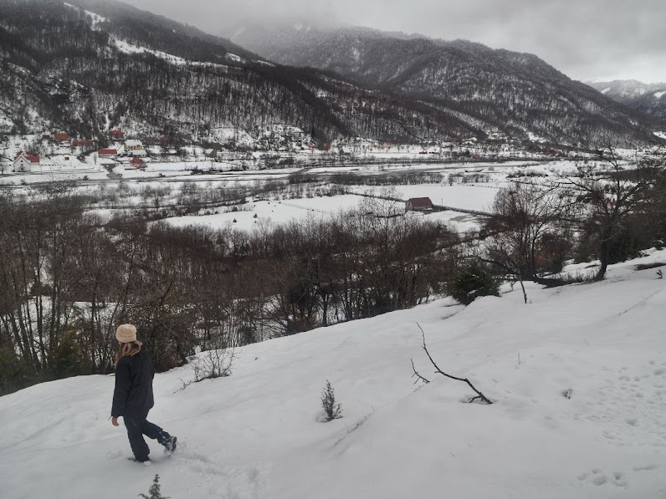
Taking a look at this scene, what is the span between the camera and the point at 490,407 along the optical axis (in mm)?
4243

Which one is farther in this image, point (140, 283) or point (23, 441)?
point (140, 283)

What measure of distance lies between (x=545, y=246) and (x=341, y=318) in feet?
47.6

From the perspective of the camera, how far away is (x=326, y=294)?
25933 millimetres

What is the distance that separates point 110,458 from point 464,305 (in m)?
11.9

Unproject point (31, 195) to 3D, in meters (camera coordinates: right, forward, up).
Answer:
(-17.43, 21.92, 3.15)

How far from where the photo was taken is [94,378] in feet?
32.7

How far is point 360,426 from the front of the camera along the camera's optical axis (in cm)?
477

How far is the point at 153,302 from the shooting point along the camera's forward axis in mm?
12006

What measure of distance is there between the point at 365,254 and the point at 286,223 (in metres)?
21.6

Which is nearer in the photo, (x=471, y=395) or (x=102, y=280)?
(x=471, y=395)

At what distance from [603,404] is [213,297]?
62.5 feet

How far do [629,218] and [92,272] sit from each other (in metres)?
21.9

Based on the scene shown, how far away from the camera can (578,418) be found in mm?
3855

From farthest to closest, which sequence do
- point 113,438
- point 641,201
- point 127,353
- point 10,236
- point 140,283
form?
1. point 140,283
2. point 10,236
3. point 641,201
4. point 113,438
5. point 127,353

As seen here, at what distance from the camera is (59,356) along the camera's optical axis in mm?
11564

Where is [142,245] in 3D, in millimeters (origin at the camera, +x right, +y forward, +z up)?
(-14191, 27945, 314)

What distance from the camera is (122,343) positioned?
4.71 m

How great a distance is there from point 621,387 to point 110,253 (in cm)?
2319

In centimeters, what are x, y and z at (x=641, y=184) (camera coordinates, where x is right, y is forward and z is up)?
(894, 1019, 189)

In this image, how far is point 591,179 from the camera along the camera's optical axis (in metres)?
11.2

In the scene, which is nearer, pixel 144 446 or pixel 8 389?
pixel 144 446

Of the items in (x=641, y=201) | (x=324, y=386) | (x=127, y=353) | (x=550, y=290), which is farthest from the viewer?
(x=550, y=290)
